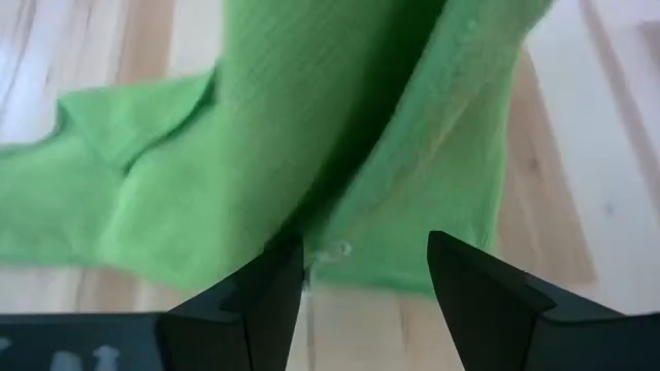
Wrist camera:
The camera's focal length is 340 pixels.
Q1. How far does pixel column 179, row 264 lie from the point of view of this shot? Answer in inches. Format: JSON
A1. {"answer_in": 6.6}

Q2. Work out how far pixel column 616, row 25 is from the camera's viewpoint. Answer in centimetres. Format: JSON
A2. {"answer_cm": 18.9}

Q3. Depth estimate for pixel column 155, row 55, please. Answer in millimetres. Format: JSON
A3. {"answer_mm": 224}

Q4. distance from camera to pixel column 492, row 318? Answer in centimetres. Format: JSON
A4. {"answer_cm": 7.0}

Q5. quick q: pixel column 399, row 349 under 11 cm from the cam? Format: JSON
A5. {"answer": false}

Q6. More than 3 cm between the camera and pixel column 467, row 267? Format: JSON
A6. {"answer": true}

